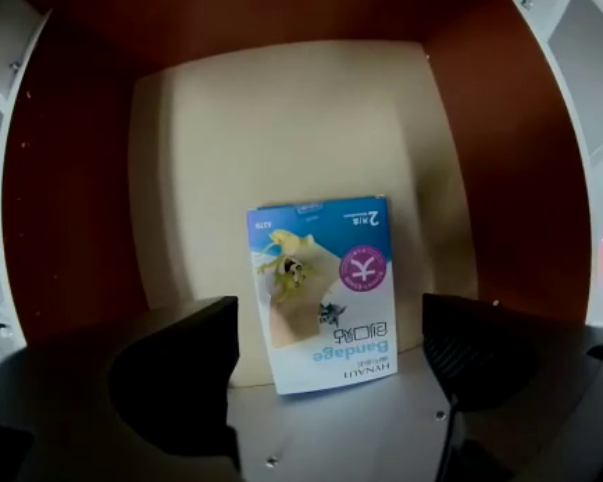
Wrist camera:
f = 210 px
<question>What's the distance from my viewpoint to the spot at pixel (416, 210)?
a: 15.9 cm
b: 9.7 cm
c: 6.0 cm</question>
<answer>a</answer>
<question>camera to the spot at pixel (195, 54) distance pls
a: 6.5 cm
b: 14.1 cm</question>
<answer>b</answer>
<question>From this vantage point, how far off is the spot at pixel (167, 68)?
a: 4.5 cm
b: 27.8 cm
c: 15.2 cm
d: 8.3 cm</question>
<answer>c</answer>
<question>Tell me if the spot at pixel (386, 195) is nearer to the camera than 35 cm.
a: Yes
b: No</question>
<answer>a</answer>
